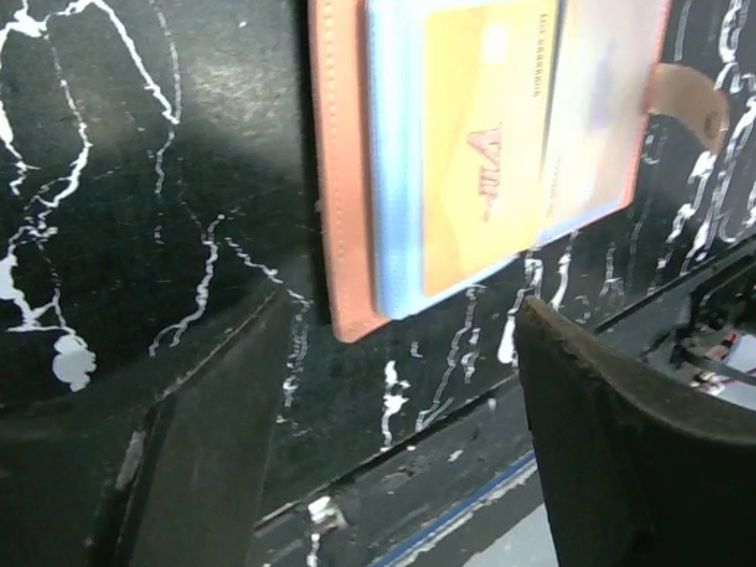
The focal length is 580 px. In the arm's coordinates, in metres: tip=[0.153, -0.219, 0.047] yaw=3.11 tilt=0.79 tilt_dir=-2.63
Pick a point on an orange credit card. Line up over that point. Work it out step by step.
Orange credit card: at (488, 52)
Where the gripper would land: (350, 269)
Gap right in the picture ≈ 0.045 m
Gap up in the picture ≈ 0.055 m
Picture right, in the arm's axes = (cos(yaw), sin(yaw)) = (cos(3.11), sin(3.11)) = (-1.000, 0.032)
Picture up, in the arm's axes = (-sin(yaw), cos(yaw)) = (-0.032, -1.000)
Move = gap right · picture right + gap up · picture up = 0.045 · (-1.000, 0.032) + 0.055 · (-0.032, -1.000) = (-0.047, -0.054) m
New position = tip + move = (0.153, -0.219) + (-0.047, -0.054) = (0.106, -0.273) m
Distance to move = √((-0.047)² + (-0.054)²) = 0.072 m
Lined up to begin with (within 0.02 m)? 0.072 ≥ 0.02, so no
